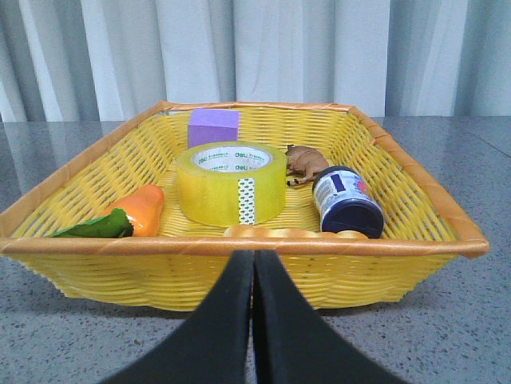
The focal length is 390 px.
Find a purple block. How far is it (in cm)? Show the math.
Position in the image: (210, 126)
Edges: (188, 128), (237, 128)
Size in the image = 237 - 188 = 49 px
Real size ≈ 5.8 cm
Distance = focal length · real size / size in the image = 390 · 5.8 / 49 = 46.2 cm
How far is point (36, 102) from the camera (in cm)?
79.3
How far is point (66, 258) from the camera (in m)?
0.224
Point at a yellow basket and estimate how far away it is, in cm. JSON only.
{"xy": [168, 271], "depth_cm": 23.0}
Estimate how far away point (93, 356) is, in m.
0.241
